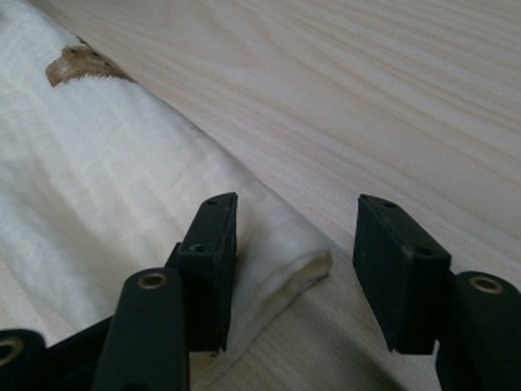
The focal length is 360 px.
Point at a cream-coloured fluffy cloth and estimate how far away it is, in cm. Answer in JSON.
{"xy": [90, 171], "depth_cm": 12.8}
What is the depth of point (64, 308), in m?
0.09
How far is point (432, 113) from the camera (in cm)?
13.3
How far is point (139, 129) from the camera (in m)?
0.13
